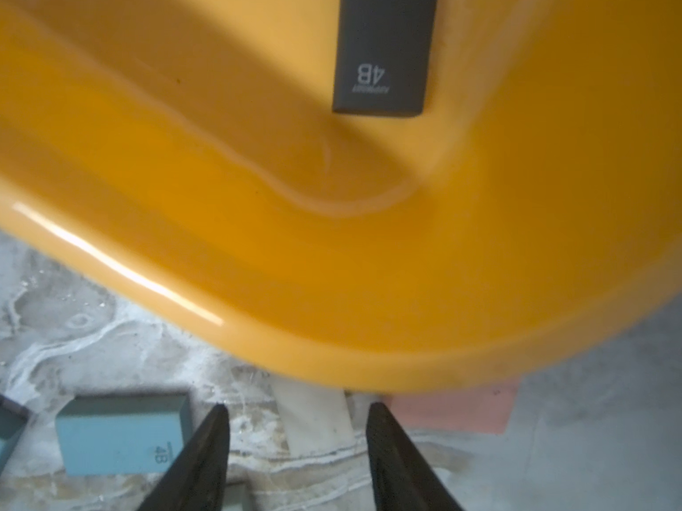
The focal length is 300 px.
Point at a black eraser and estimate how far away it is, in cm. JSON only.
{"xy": [386, 17], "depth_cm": 7.8}
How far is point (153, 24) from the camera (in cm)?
8.5
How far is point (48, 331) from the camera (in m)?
0.108
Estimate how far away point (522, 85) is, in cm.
8.1
